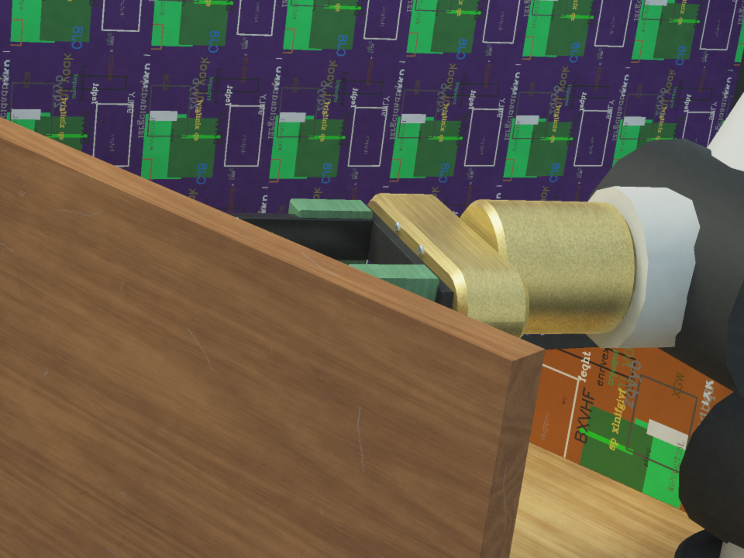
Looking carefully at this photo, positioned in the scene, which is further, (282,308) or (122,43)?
(122,43)

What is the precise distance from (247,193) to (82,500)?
0.306m

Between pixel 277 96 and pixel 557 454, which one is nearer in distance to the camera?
pixel 277 96

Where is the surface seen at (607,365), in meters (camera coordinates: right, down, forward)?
(0.182, 0.067, 1.315)

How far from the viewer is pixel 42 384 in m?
0.787

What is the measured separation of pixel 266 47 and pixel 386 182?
0.407 feet

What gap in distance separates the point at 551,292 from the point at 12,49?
13.44 inches

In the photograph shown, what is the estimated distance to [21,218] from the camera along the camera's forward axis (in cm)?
77.4

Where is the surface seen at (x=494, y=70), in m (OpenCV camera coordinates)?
(0.078, -0.133, 1.076)

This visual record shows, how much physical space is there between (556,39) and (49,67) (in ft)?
1.072

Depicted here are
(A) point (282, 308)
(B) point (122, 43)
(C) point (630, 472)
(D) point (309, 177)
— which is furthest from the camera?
(C) point (630, 472)

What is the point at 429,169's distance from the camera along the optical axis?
108.4 centimetres

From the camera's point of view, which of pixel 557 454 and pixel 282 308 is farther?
pixel 557 454

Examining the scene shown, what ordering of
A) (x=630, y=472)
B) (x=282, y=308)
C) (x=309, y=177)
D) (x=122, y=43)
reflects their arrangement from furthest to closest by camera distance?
1. (x=630, y=472)
2. (x=309, y=177)
3. (x=122, y=43)
4. (x=282, y=308)

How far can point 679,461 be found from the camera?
1.289 metres

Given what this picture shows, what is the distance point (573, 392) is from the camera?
52.78 inches

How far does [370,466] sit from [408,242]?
0.205 metres

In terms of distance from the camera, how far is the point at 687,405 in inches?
50.20

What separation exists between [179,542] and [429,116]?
41.3 cm

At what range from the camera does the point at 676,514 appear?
1291 mm

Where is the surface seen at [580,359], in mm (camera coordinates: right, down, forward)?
(164, 63, 1330)

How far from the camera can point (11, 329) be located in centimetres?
79.5

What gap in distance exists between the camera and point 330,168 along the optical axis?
1056mm
